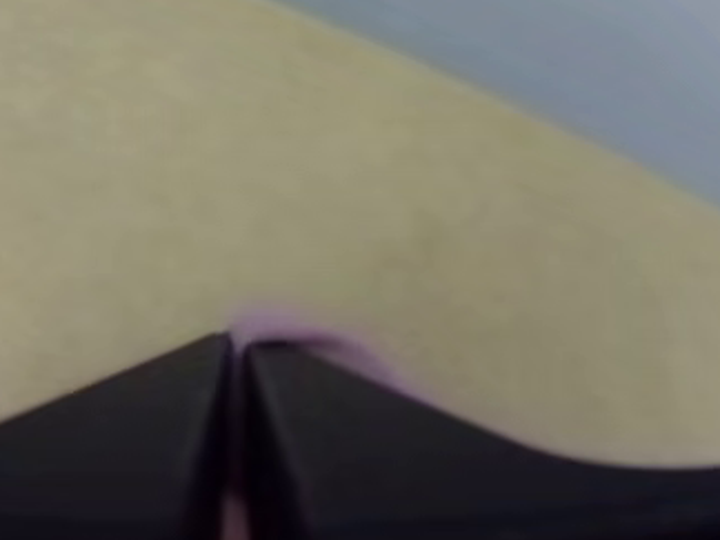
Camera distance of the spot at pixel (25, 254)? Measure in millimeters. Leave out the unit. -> 162
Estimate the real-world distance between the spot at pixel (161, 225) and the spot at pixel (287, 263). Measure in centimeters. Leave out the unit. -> 3.3
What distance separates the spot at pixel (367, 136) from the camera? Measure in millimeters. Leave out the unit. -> 223
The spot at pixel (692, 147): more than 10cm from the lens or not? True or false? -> true
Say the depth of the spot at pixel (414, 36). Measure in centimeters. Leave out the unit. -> 30.0
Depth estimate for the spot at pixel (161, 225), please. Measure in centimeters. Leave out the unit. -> 18.1
